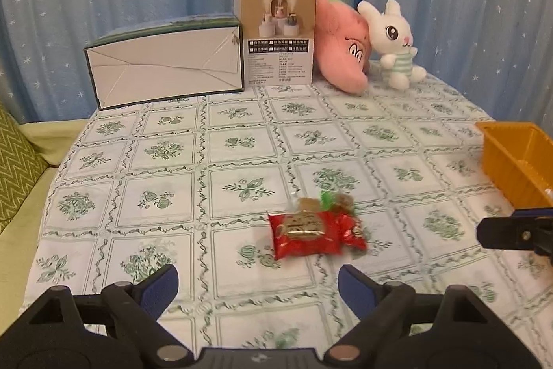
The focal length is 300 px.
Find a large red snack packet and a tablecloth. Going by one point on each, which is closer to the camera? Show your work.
Large red snack packet: at (304, 233), depth ≈ 24.2 cm
Tablecloth: at (172, 200), depth ≈ 31.0 cm
Depths: 24.2 < 31.0
Closer to the camera: large red snack packet
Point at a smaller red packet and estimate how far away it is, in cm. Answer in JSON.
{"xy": [353, 231], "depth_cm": 25.2}
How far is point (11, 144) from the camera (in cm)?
75.7
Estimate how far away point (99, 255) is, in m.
0.254
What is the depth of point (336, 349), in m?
0.061
